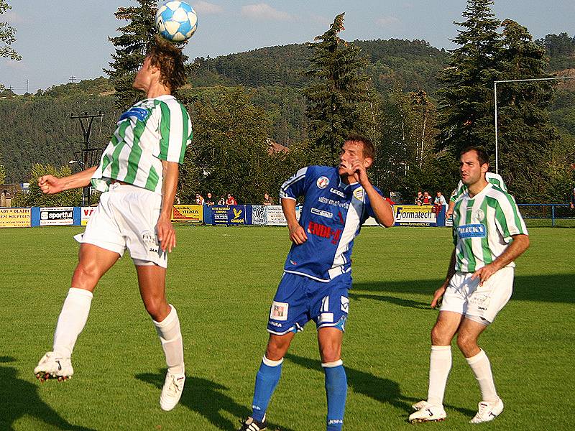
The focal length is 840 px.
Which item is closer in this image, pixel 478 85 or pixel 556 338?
pixel 556 338

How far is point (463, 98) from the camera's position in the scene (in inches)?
2709

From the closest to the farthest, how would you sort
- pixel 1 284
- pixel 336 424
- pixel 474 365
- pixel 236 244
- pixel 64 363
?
pixel 64 363, pixel 336 424, pixel 474 365, pixel 1 284, pixel 236 244

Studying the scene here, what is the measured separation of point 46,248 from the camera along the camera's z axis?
2622 centimetres

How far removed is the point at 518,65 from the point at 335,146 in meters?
16.8

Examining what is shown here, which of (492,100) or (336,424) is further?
(492,100)

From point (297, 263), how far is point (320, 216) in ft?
1.24

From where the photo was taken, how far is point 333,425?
570 cm

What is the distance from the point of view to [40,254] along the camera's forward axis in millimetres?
23703

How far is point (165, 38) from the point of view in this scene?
603 cm

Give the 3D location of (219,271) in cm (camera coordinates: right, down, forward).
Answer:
(-151, 125, 1858)

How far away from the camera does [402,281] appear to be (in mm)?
16531

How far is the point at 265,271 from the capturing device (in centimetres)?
1881

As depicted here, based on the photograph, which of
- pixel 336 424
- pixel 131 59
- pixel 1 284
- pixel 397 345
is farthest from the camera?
pixel 131 59

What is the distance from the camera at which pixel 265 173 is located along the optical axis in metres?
75.0

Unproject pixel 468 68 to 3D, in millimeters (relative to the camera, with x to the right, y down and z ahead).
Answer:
(14877, -12097, 68750)

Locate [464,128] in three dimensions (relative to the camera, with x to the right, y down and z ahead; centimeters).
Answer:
(1461, -720, 6888)

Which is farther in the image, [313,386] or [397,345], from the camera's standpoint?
[397,345]

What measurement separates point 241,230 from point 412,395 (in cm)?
3271

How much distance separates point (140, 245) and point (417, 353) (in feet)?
15.3

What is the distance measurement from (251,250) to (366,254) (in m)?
3.71

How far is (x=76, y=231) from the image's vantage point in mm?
38656

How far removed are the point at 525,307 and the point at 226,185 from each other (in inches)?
2326
